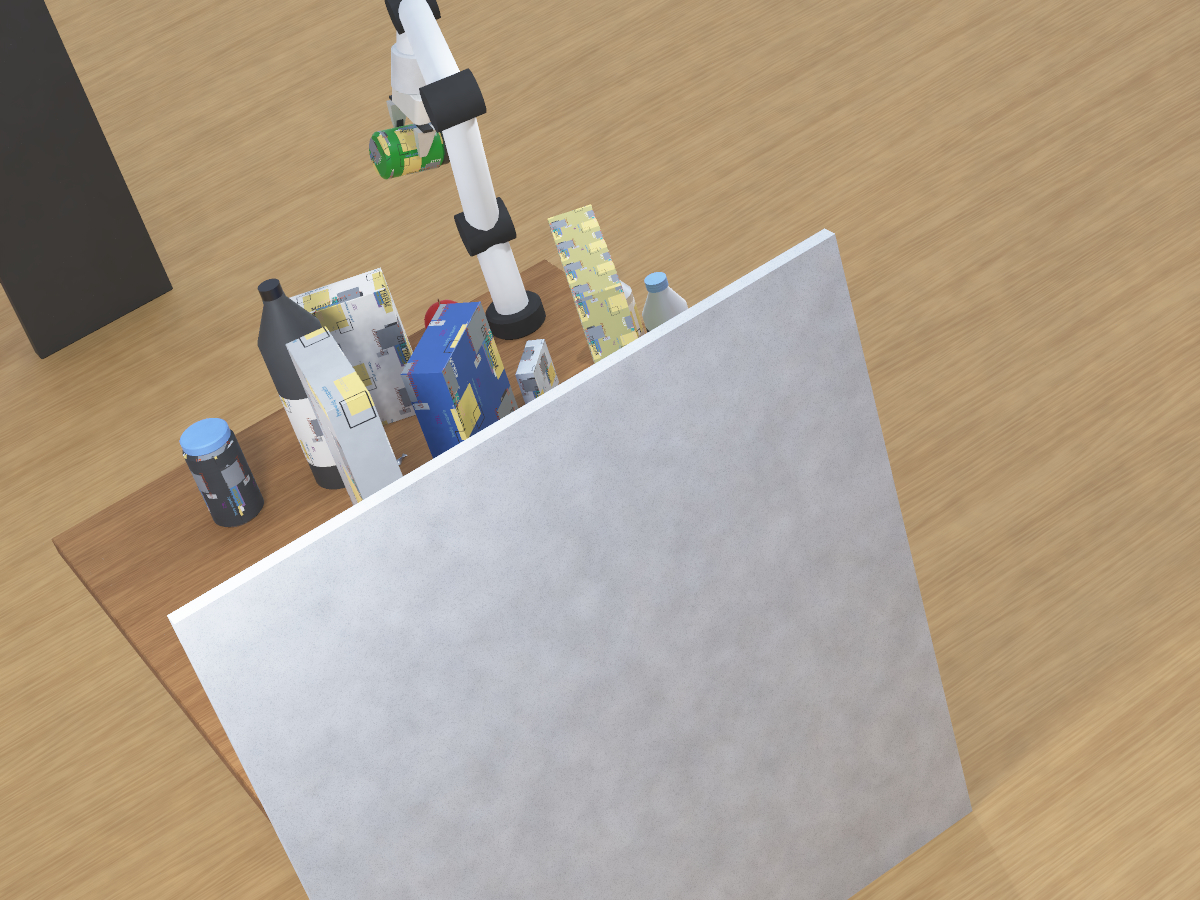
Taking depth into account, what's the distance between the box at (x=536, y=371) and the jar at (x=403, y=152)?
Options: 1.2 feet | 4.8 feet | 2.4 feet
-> 2.4 feet
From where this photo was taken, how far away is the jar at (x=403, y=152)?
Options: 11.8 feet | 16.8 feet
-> 11.8 feet
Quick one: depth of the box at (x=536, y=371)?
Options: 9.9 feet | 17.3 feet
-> 9.9 feet
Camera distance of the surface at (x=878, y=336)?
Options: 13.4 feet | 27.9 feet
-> 13.4 feet
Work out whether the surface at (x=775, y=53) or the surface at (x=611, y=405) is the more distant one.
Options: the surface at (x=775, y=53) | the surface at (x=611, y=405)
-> the surface at (x=775, y=53)
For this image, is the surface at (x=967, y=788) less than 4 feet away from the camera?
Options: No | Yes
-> No
